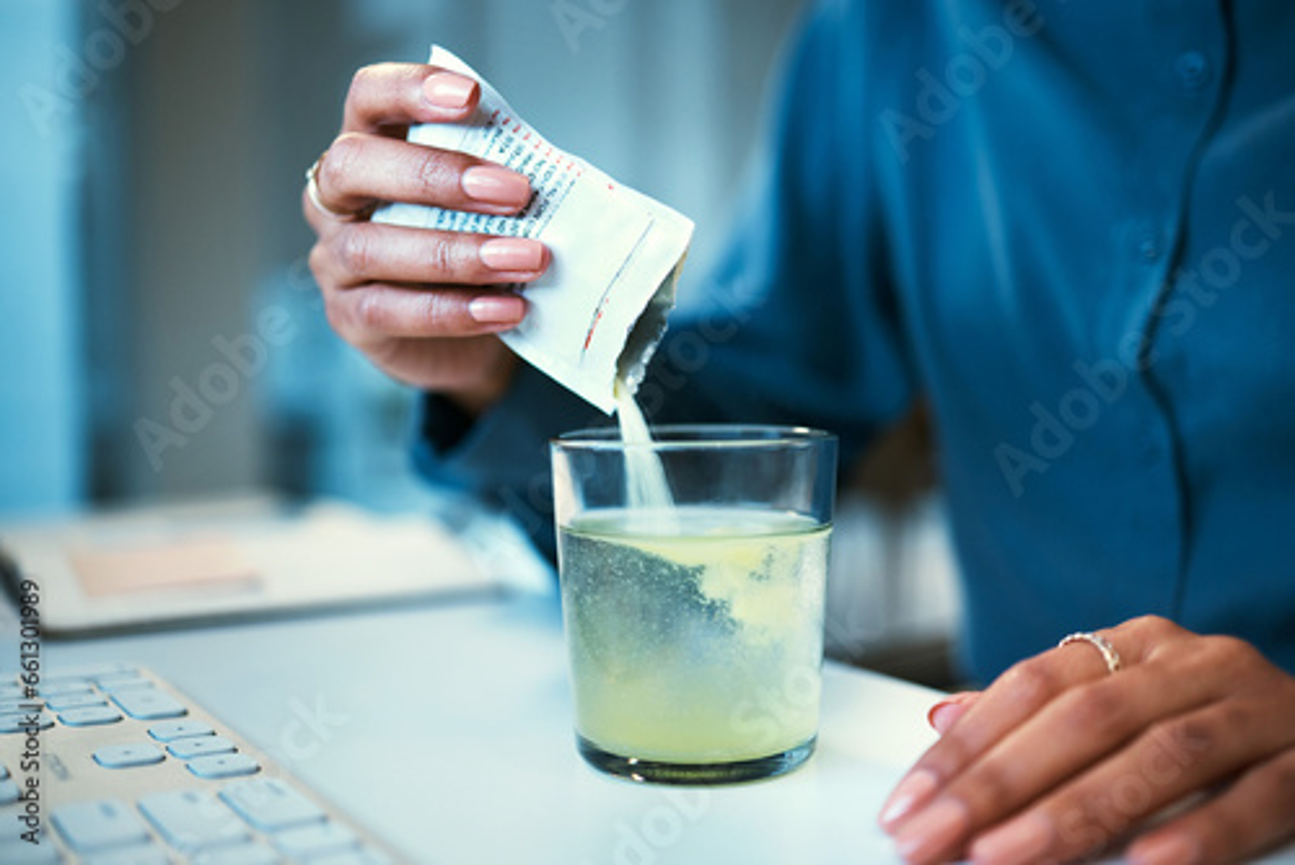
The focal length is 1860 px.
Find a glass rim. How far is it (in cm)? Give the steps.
Pixel: (695, 438)
Opposite edges: (550, 441), (835, 433)
Apparent size = √((835 - 550)² + (441 - 433)²) = 285 px
Physical size ≈ 8.6 cm
Distance from the camera = focal length · physical size / apparent size = 1860 · 8.6 / 285 = 56.1 cm
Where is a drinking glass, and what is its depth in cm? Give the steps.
Pixel: (695, 596)
Opposite edges: (695, 426), (695, 783)
Apparent size = 783 - 426 = 357 px
Physical size ≈ 9.7 cm
Distance from the camera = focal length · physical size / apparent size = 1860 · 9.7 / 357 = 50.5 cm
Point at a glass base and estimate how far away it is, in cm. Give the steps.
Pixel: (692, 770)
Opposite edges: (581, 754), (804, 762)
Apparent size = √((804 - 581)² + (762 - 754)²) = 223 px
Physical size ≈ 6.0 cm
Distance from the camera = focal length · physical size / apparent size = 1860 · 6.0 / 223 = 50.0 cm
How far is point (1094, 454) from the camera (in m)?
0.76
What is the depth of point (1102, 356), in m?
0.75
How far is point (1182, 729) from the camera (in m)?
0.46
